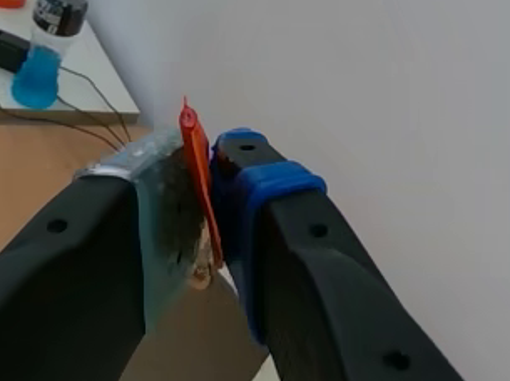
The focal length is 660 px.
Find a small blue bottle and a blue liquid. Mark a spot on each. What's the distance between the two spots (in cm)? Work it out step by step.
Small blue bottle: at (62, 7), depth ~ 90.3 cm
Blue liquid: at (35, 79), depth ~ 98.7 cm
Gap across the image ~ 11.4 cm
Depth gap = 98.7 - 90.3 = 8.4 cm
Distance = sqrt(gap across the image**2 + depth gap**2) = sqrt(11.4**2 + 8.4**2) = 14.2 cm
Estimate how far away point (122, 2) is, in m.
1.180
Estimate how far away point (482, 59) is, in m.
0.645
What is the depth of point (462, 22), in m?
0.661
